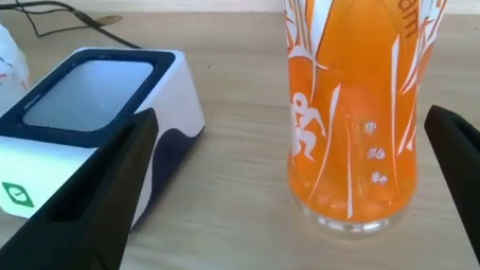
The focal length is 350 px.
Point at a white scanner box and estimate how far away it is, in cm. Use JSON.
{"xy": [108, 83], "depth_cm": 24.3}
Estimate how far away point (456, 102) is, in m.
0.294
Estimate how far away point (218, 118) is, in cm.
30.4
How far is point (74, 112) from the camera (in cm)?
22.2
